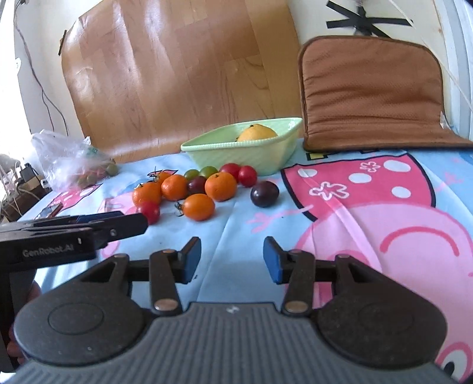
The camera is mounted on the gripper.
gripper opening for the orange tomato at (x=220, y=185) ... 3.9 cm
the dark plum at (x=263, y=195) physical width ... 2.9 cm
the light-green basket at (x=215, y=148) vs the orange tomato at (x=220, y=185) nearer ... The orange tomato
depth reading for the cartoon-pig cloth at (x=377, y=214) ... 17.2 cm
